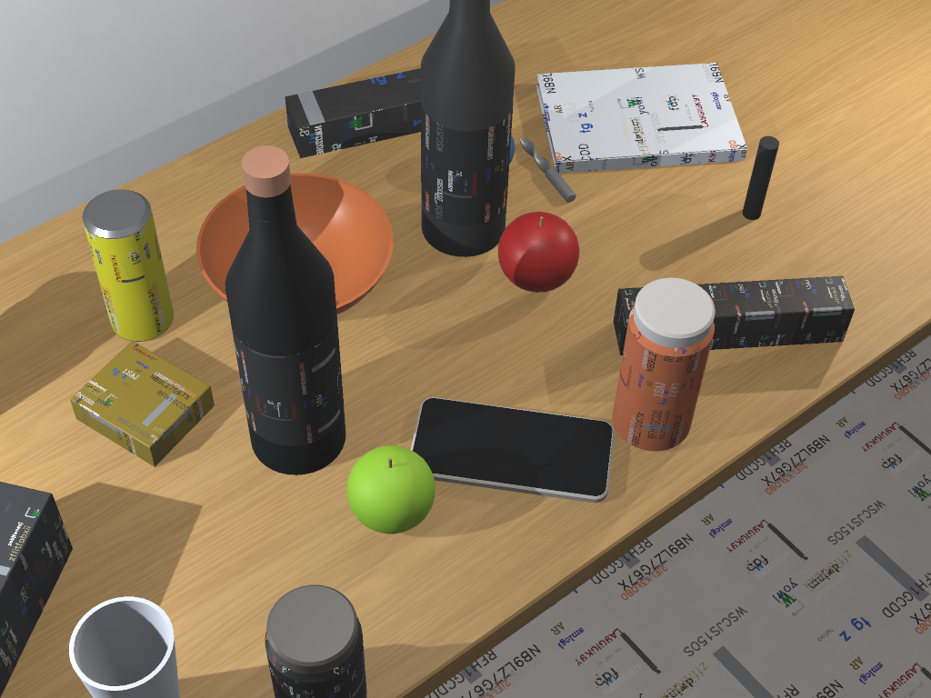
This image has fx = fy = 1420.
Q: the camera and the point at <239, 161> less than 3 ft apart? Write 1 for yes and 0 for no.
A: 0
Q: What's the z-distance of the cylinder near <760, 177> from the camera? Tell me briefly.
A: It's roughly 4.1 ft from the lens.
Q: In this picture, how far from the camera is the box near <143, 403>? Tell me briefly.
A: It's roughly 3.7 ft from the lens.
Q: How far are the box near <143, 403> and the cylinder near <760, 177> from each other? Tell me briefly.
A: Looks like 1.9 ft.
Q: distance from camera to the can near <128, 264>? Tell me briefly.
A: The depth is 3.7 ft.
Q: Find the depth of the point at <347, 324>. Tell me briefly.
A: Its depth is about 4.0 ft.
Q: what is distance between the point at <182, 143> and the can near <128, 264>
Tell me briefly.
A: It's about 1.7 ft.
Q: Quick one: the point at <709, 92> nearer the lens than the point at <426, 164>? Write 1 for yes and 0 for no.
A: 0
